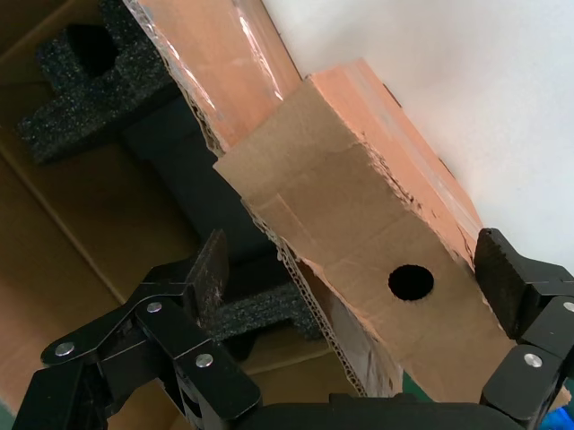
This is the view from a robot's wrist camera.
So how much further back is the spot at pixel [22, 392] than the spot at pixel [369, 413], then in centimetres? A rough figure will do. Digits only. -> 27
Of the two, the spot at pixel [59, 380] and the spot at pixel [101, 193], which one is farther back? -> spot at pixel [101, 193]
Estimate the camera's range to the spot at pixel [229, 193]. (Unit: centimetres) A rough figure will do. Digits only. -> 49
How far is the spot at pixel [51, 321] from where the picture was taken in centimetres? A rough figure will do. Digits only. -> 39
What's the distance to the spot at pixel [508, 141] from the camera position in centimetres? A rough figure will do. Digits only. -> 36
